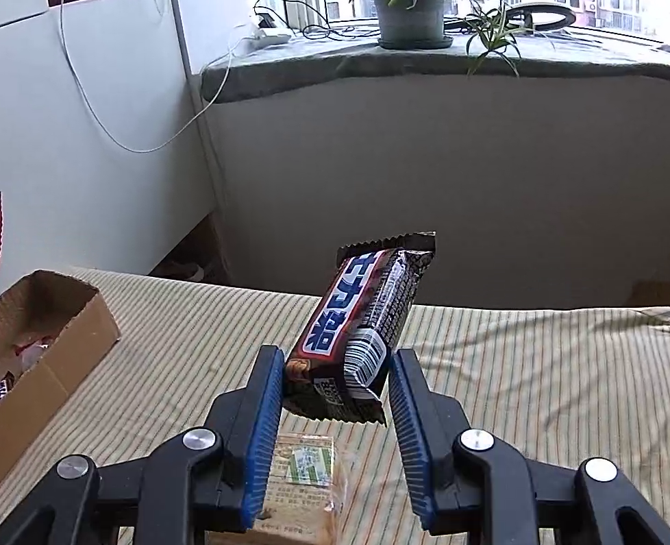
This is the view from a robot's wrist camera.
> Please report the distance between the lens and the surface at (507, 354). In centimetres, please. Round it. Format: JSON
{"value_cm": 36}
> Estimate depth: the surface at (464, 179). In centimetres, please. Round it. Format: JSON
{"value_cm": 73}
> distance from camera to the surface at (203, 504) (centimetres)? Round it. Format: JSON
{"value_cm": 7}
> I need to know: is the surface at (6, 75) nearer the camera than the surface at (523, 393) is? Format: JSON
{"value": false}
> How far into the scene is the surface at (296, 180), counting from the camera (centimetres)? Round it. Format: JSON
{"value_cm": 85}
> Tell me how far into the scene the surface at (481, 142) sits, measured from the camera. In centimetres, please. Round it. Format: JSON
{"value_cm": 68}
